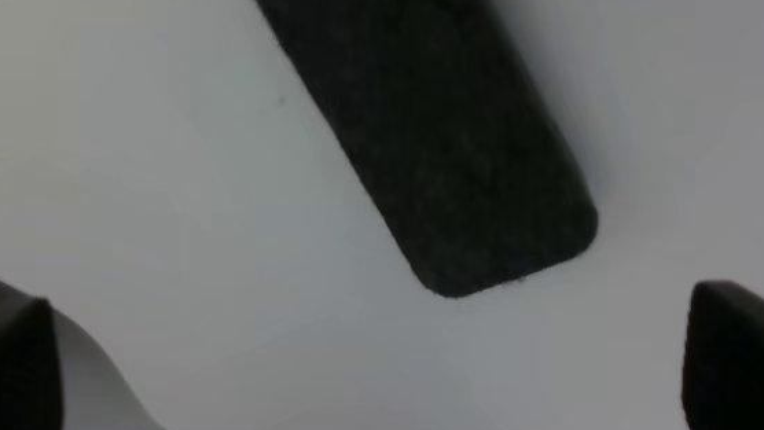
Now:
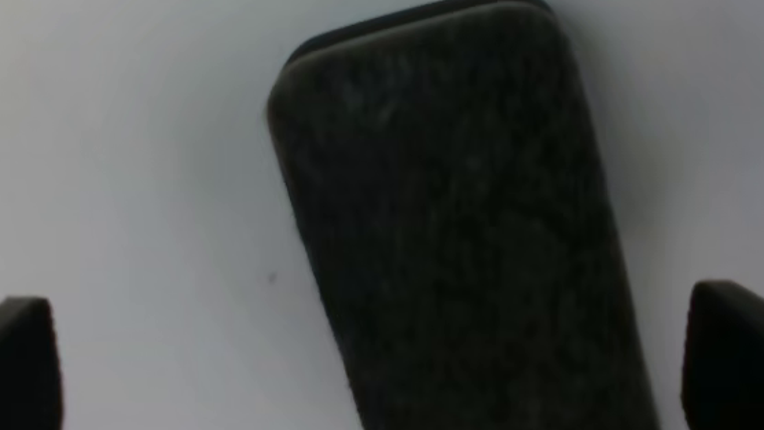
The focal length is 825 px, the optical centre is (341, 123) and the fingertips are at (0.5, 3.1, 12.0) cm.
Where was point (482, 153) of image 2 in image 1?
out of view
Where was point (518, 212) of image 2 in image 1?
[417, 3]
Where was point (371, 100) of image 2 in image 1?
out of view
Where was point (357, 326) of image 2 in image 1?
[336, 104]
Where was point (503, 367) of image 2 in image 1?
[437, 114]
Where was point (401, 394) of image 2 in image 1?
[376, 147]
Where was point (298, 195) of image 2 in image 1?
[275, 23]
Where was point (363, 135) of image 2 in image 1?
out of view
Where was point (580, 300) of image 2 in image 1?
[472, 54]
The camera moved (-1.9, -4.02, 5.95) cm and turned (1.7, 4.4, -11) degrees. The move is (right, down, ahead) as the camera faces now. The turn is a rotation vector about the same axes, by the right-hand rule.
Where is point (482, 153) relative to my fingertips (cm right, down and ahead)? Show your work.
Match in image 1: out of view, so can't triangulate
Depth by eye: about 13.2 cm
Right of the camera = (x - centre x) * depth / focal length = (482 - 341) * 13.2 / 825 = 2.3 cm
Down from the camera = (y - centre y) * depth / focal length = (153 - 123) * 13.2 / 825 = 0.5 cm
Offset = (right, down, depth) - fingertips = (2.3, 0.5, 13.2) - (0.5, 3.1, 12.0) = (1.8, -2.6, 1.2) cm
Between the fingers? no
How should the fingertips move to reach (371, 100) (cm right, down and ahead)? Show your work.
Match in image 1: out of view, so can't triangulate
Depth by eye: about 13.1 cm
Right of the camera = (x - centre x) * depth / focal length = (371 - 341) * 13.1 / 825 = 0.5 cm
Down from the camera = (y - centre y) * depth / focal length = (100 - 123) * 13.1 / 825 = -0.4 cm
Offset = (right, down, depth) - fingertips = (0.5, -0.4, 13.1) - (0.5, 3.1, 12.0) = (0.0, -3.5, 1.1) cm
Between the fingers? no
